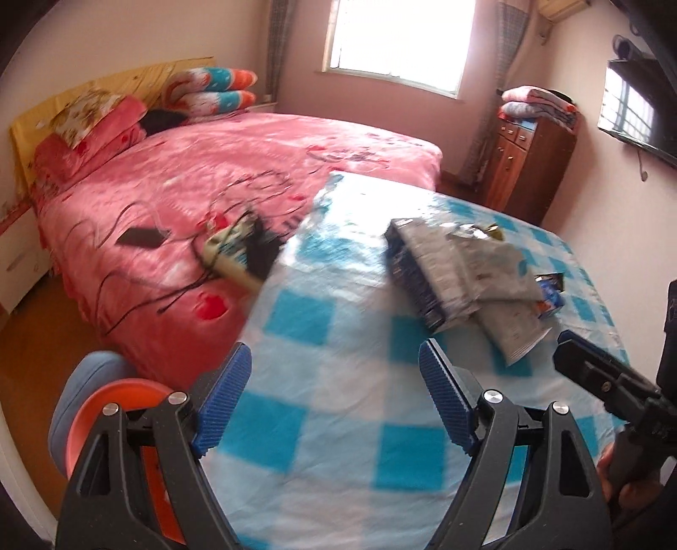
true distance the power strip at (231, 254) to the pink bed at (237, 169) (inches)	19.3
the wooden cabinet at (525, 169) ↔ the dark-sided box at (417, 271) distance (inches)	60.5
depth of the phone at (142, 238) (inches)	17.8
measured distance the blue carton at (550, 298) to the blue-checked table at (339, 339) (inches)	11.5
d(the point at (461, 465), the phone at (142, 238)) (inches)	25.6
